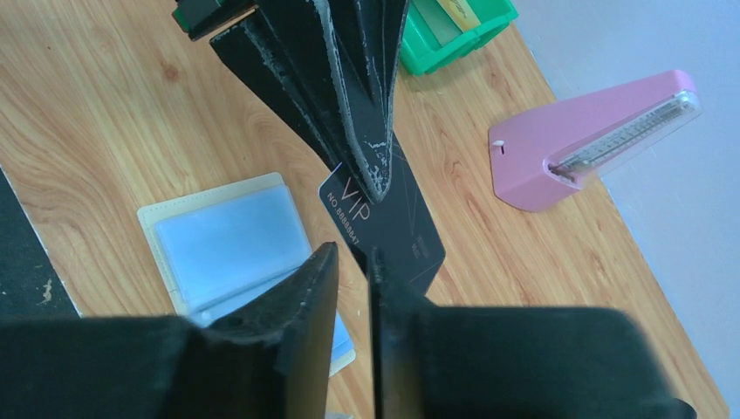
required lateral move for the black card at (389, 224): Right.
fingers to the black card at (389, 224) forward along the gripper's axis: 1.4 centimetres.
